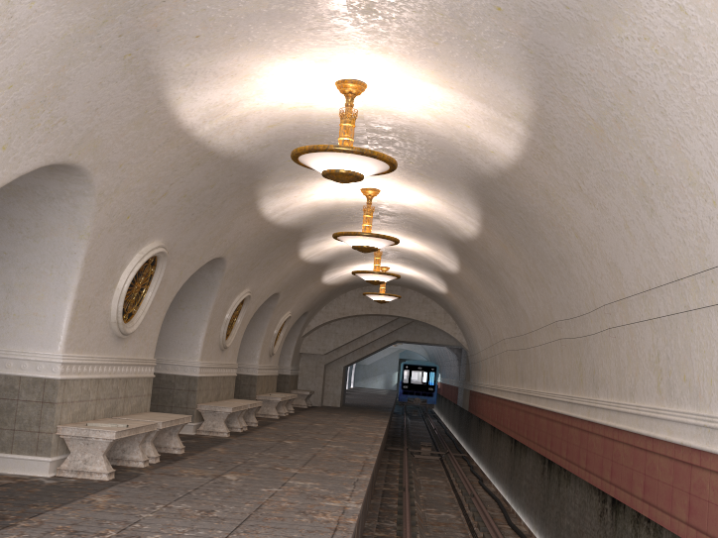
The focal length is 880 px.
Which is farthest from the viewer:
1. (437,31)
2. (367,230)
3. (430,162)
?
(367,230)

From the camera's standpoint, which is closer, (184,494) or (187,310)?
(184,494)

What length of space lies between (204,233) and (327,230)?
469 cm

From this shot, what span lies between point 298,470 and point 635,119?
22.3 ft

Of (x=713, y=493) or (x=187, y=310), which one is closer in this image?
(x=713, y=493)

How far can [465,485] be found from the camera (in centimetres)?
1828

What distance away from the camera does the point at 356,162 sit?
26.3ft

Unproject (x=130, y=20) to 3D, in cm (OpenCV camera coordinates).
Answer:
(-159, -173, 623)

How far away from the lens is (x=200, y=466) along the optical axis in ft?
34.8

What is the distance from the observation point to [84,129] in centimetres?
722

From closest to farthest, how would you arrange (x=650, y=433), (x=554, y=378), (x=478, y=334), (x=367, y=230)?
(x=650, y=433) → (x=554, y=378) → (x=367, y=230) → (x=478, y=334)

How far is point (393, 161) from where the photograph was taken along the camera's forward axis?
8.11 metres

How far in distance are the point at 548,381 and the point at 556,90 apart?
23.1ft

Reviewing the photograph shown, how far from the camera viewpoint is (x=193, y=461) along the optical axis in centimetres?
1105

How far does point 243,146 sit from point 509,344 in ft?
28.8

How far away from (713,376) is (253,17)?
426cm

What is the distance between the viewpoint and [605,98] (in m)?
5.96

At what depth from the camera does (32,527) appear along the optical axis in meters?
6.31

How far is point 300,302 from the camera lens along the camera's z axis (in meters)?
23.2

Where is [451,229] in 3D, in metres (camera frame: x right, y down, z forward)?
(1.51, -0.65, 14.34)

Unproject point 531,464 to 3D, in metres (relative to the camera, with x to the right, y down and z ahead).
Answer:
(2.88, 3.27, 14.53)

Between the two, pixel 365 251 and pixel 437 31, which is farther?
pixel 365 251

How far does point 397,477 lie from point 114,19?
1525cm
